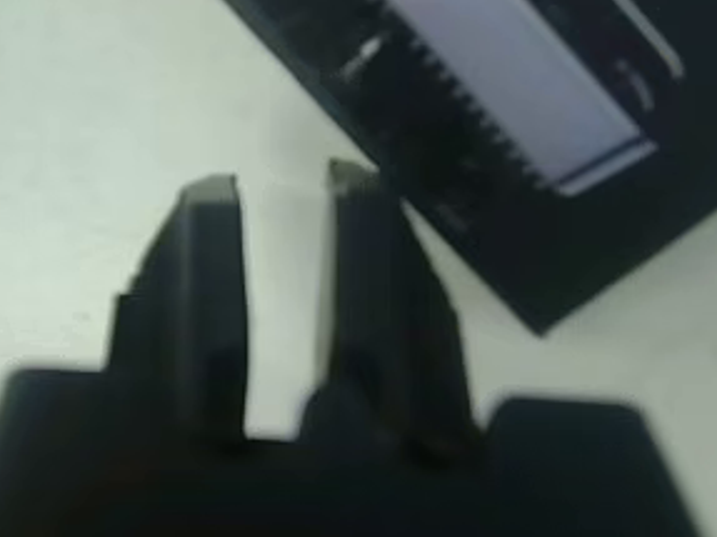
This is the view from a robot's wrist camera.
Please compute the straight-line distance between pixel (351, 21) and pixel (680, 275). Answer in mm. Just the number. 73
Let me know the depth of pixel (680, 275). Answer in mm. Just the number. 133
Assess if pixel (663, 325) is at a larger distance from the camera than pixel (351, 21). Yep.
Depth reading at pixel (156, 38)? Answer in mm. Just the number. 126
dist pixel (156, 38) to pixel (703, 43)? Answer in mm. Just the number. 85
Can you estimate how far pixel (3, 46) is from pixel (663, 325)? Answer in mm. Just the number. 129
